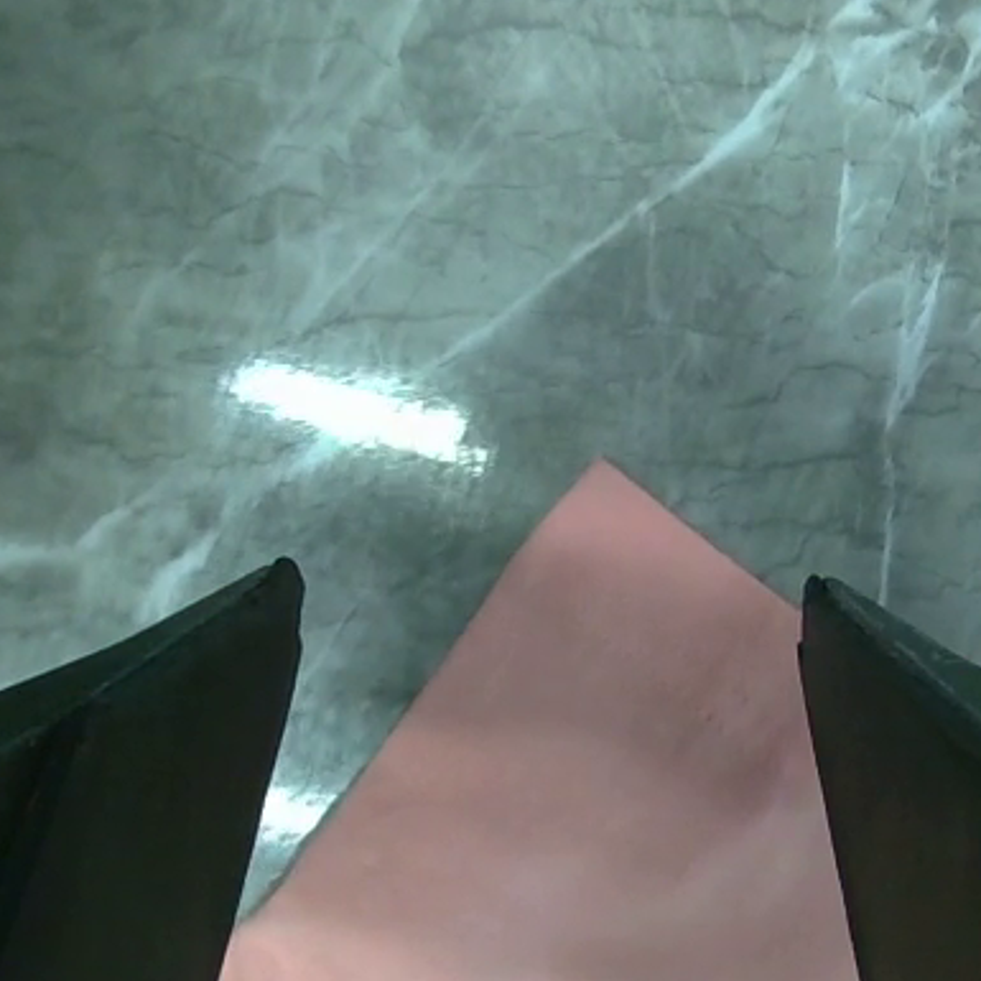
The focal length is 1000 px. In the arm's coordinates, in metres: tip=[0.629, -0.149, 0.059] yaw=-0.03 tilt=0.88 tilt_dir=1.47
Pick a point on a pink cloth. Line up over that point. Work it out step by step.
Pink cloth: at (572, 885)
Where the gripper would land: (539, 570)
Gap right in the picture ≈ 0.008 m
Gap up in the picture ≈ -0.061 m
Picture right, in the arm's axes = (cos(yaw), sin(yaw)) = (cos(-0.03), sin(-0.03)) = (1.000, -0.030)
Picture up, in the arm's axes = (-sin(yaw), cos(yaw)) = (0.030, 1.000)
Move = gap right · picture right + gap up · picture up = 0.008 · (1.000, -0.030) + (-0.061) · (0.030, 1.000) = (0.006, -0.061) m
New position = tip + move = (0.629, -0.149) + (0.006, -0.061) = (0.635, -0.210) m
Distance to move = √(0.006² + (-0.061)²) = 0.061 m
Lined up before the move (within 0.02 m)? 0.061 ≥ 0.02, so no
